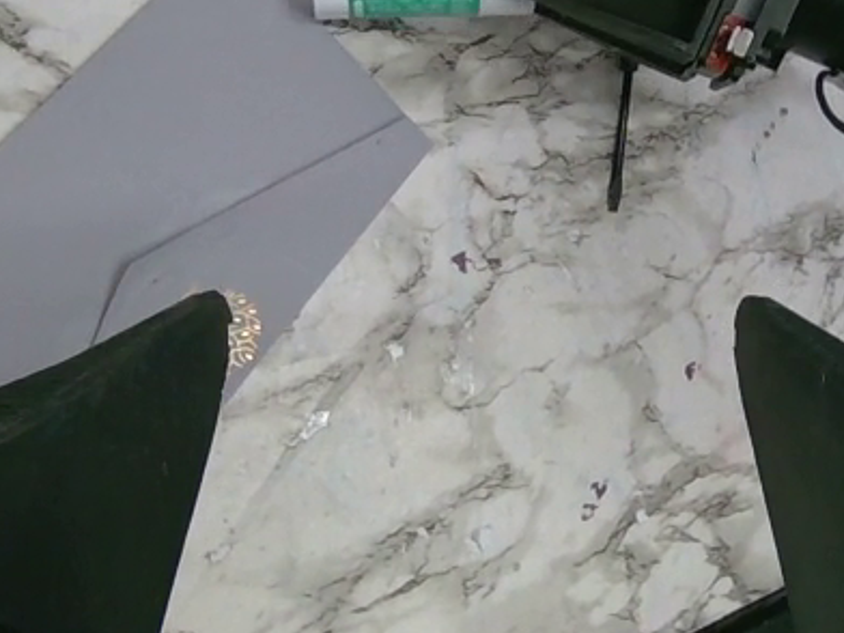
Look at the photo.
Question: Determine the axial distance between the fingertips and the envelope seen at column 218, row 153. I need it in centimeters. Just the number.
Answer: 12.3

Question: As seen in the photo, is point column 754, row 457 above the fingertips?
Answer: no

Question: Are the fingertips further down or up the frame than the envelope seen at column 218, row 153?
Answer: down

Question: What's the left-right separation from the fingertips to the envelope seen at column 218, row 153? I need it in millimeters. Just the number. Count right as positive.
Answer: -99

